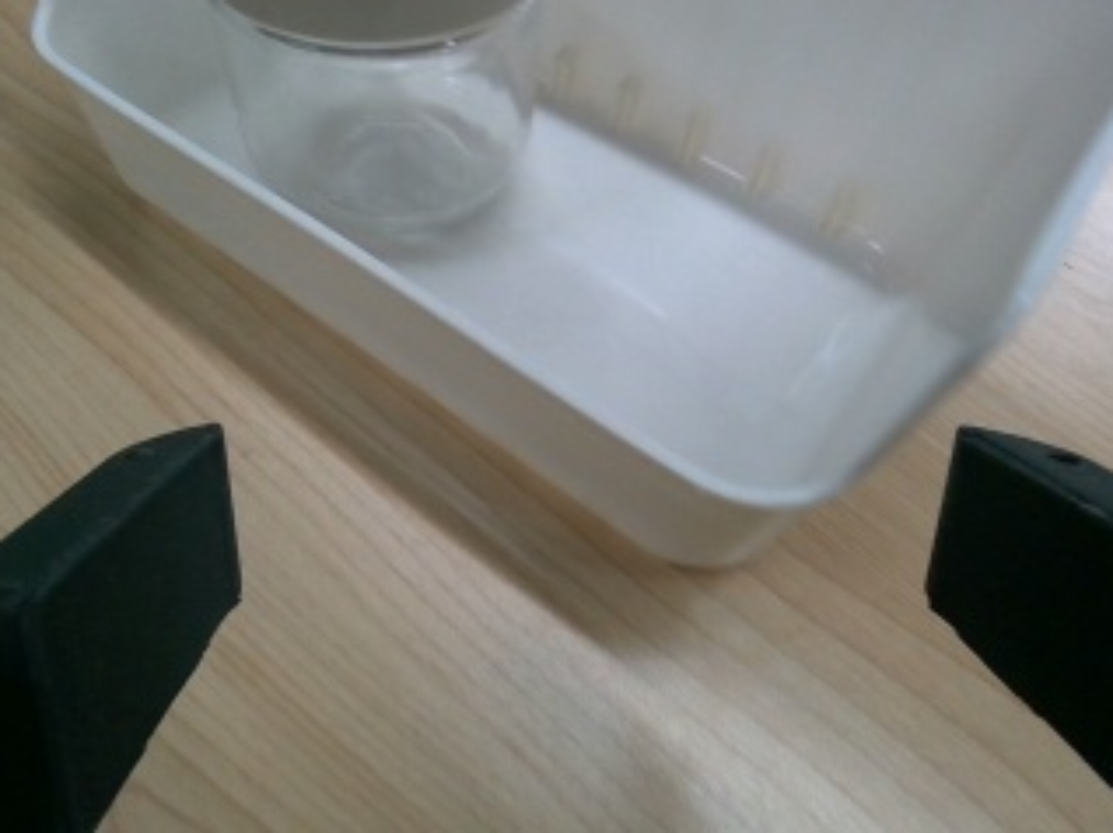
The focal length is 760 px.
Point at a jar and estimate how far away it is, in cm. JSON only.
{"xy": [376, 113], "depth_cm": 17.4}
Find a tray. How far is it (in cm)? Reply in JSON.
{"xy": [680, 495], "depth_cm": 13.4}
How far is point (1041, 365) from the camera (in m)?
0.212
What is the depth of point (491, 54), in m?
0.173
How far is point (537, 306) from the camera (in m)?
0.209
